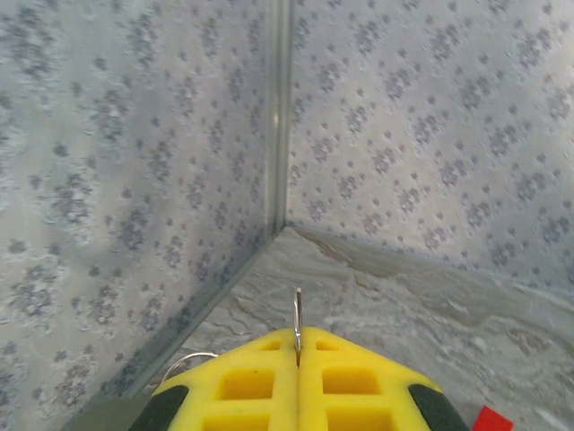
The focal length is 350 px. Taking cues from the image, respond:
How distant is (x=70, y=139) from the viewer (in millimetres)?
304

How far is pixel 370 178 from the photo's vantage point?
65.4 cm

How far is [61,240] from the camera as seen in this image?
0.319m

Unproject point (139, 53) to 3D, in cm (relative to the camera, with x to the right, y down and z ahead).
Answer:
(-15.4, -16.4, 35.3)

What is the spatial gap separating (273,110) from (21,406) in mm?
532

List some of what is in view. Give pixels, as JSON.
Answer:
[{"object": "keyring", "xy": [298, 325]}]

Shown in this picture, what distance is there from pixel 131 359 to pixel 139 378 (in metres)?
0.029

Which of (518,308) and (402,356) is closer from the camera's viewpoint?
(402,356)

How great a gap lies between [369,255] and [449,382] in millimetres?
267

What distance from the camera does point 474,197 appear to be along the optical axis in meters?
0.594

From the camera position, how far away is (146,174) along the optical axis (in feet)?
1.308

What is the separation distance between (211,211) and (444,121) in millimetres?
398

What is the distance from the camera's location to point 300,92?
2.095 ft

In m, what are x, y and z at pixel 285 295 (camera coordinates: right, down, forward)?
(-0.009, 0.124, 0.549)

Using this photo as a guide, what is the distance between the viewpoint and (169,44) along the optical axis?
0.386 meters

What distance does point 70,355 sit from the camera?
0.356 m

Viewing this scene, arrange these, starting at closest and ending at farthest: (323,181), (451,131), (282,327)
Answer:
(282,327) → (451,131) → (323,181)

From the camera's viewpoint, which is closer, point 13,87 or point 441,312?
point 13,87
